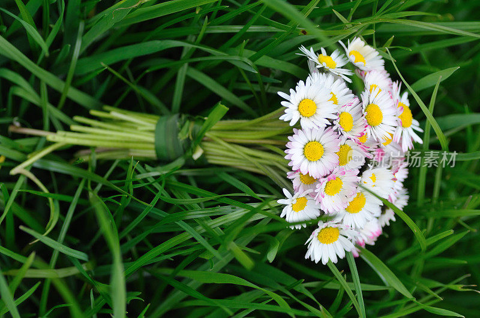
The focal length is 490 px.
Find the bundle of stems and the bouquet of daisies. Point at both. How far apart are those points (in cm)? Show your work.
Bundle of stems: at (213, 145), depth ~ 18.3 cm
Bouquet of daisies: at (346, 151), depth ~ 16.1 cm
Difference across the image ~ 4.5 cm
Depth difference = 18.3 - 16.1 = 2.2 cm
Total distance = sqrt(difference across the image**2 + depth difference**2) = sqrt(4.5**2 + 2.2**2) = 5.0 cm
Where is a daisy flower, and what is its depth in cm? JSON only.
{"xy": [405, 121], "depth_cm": 17.7}
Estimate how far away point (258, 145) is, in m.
0.18
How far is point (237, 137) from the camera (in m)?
0.18
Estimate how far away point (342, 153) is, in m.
0.16
